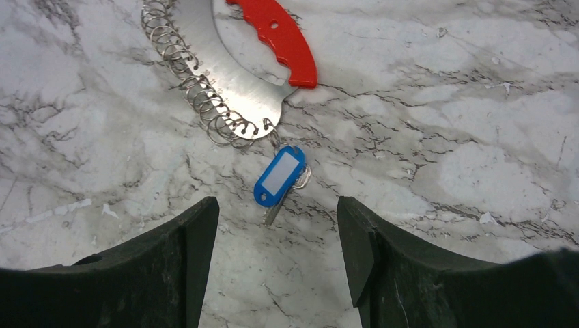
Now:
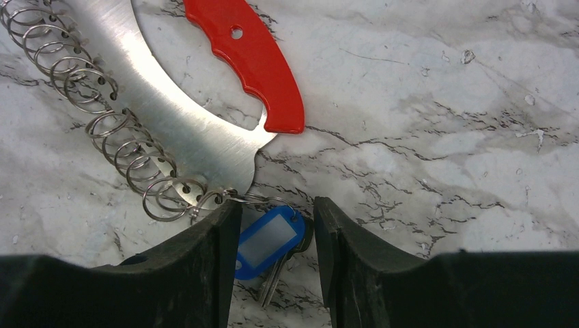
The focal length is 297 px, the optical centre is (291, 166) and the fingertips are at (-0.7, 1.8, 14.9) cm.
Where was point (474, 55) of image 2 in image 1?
[447, 30]
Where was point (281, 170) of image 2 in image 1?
[300, 114]
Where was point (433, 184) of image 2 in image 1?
[415, 124]
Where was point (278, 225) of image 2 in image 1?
[286, 159]
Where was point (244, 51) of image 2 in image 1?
[278, 36]
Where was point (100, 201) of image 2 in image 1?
[180, 135]
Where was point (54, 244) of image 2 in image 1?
[150, 162]
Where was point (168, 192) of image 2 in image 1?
[223, 129]
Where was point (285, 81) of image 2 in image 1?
[304, 53]
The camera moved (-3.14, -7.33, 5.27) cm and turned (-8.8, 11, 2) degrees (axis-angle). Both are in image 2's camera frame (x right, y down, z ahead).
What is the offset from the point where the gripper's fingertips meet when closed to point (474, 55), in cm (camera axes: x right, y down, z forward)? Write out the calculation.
Match in image 1: (447, 30)
Lens distortion: small
With the camera's turn undone = (447, 30) rotated by (8.8, -11, -2) degrees = (384, -21)
Shift in x = 384 − 474 = -90 px
Pixels from centre = 384 − 291 = 93 px
Depth = (focal length × move right − pixels from centre × move ahead) / shift = (297 × (-3.14) − 93 × 5.27) / (-90) = (-932.58 − 490.11) / (-90) = -1422.69 / (-90) = 15.8 cm
Right of the camera ≈ 9.9 cm
Down from the camera ≈ -6.0 cm
Offset = (right, down, depth) − fingertips = (9.9, -6.0, 15.8) − (-0.7, 1.8, 14.9) = (10.6, -7.8, 0.9) cm
Between the fingers? no
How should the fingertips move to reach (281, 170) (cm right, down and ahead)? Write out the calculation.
Match in image 1: (300, 114)
Lens distortion: small
With the camera's turn undone = (300, 114) rotated by (8.8, -11, -2) degrees = (239, 65)
Shift in y = 65 − 170 = -105 px
Pixels from centre = 65 − 166 = -101 px
Depth = (focal length × move down − pixels from centre × move ahead) / shift = (297 × (-7.33) − (-101) × 5.27) / (-105) = (-2177.01 − (-532.27)) / (-105) = -1644.74 / (-105) = 15.7 cm
Right of the camera = (x − centre x) × depth / focal length = (281 − 291) × 15.7 / 297 = -0.5 cm
Down from the camera = (y − centre y) × depth / focal length = (170 − 166) × 15.7 / 297 = 0.2 cm
Offset = (right, down, depth) − fingertips = (-0.5, 0.2, 15.7) − (-0.7, 1.8, 14.9) = (0.2, -1.6, 0.8) cm
Between the fingers? no
